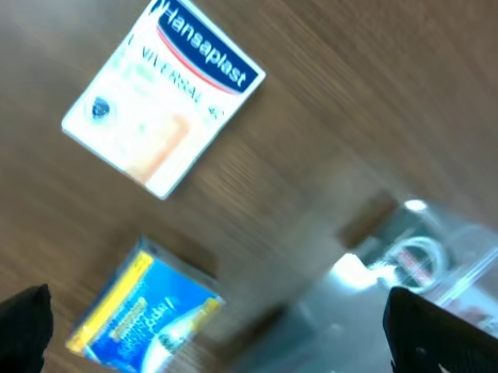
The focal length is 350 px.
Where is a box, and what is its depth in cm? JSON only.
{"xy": [178, 78], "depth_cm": 21.3}
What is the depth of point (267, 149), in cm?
27.8
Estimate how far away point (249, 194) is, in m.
0.289
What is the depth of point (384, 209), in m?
0.310
